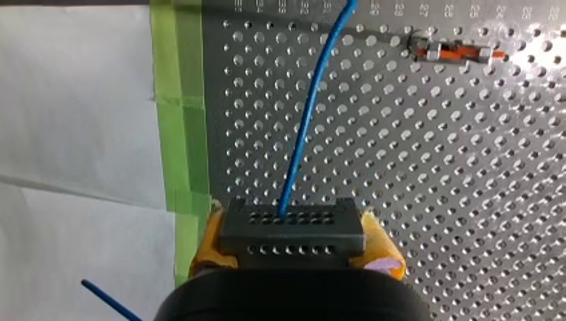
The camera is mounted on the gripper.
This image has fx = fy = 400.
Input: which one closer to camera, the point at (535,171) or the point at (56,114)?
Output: the point at (535,171)
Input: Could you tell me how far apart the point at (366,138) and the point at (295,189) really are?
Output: roughly 8.7 centimetres
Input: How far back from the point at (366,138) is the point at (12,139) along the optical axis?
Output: roughly 7.8 centimetres
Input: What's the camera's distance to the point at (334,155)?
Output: roughly 38.8 centimetres
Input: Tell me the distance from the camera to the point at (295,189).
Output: roughly 40.8 centimetres
